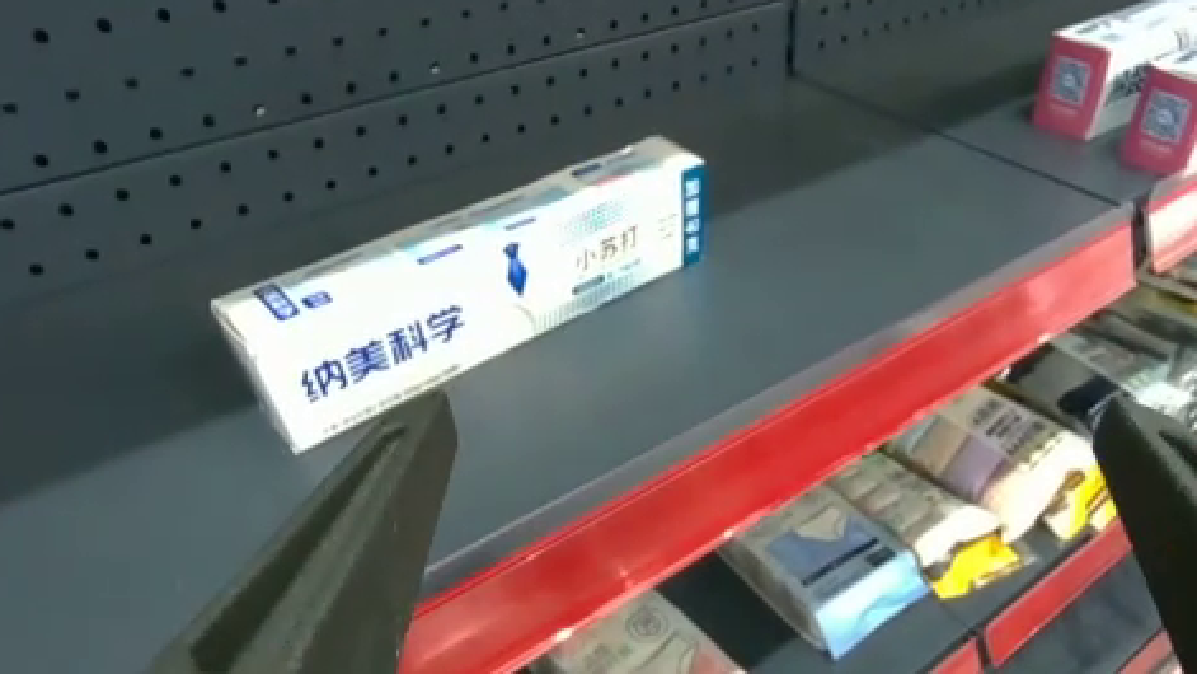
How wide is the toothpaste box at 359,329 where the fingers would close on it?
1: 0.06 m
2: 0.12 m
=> 1
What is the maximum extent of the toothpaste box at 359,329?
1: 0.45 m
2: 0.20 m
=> 2
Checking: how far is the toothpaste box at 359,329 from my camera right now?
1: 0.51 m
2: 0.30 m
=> 2
